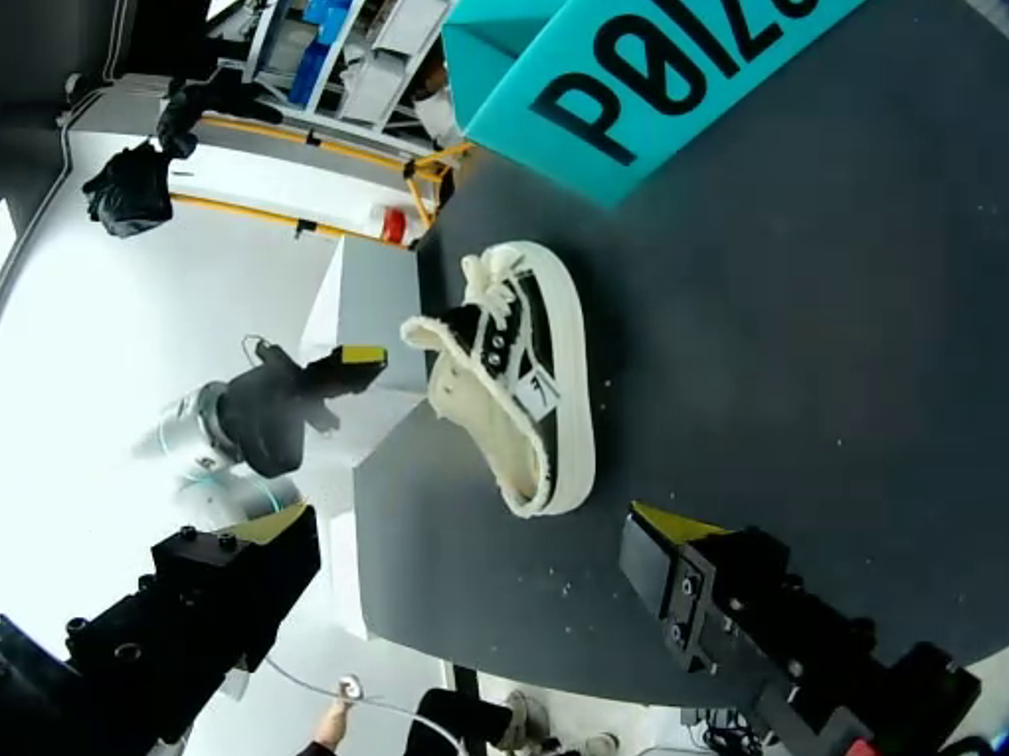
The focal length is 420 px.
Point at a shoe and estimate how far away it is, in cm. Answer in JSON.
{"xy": [507, 377], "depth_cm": 32.3}
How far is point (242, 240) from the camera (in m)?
1.80
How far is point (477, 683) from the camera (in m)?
1.46
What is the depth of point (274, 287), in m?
1.82
